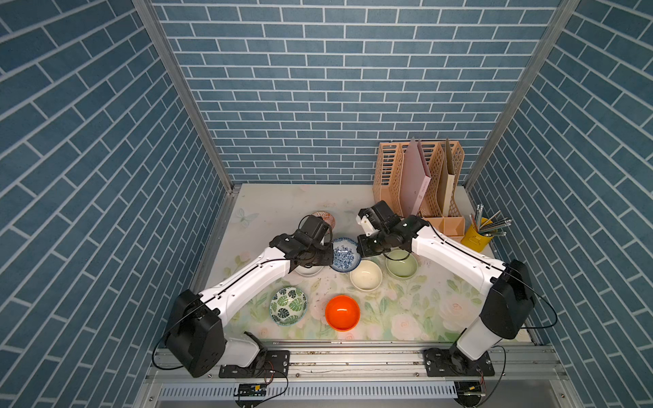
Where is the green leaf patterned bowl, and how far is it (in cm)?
(288, 305), 86.0 cm
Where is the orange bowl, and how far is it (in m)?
(342, 312), 0.835 m
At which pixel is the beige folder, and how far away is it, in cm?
(446, 186), 89.6 cm
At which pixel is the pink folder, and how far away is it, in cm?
(415, 172), 100.0 cm
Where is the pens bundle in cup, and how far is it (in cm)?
(494, 225), 95.0 cm
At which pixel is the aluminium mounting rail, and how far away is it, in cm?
(310, 361), 77.2 cm
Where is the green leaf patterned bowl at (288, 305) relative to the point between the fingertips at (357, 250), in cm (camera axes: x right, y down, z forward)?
-23.5, 19.3, 2.5
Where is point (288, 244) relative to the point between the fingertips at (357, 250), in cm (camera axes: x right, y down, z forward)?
-17.7, -5.4, -25.3
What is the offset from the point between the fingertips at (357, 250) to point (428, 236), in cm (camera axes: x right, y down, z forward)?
14.0, -7.6, -27.3
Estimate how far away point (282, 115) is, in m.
0.98
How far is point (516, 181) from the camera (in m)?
0.94
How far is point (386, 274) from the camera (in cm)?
94.0
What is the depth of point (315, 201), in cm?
118.1
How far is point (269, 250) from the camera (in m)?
0.56
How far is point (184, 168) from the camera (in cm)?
91.5
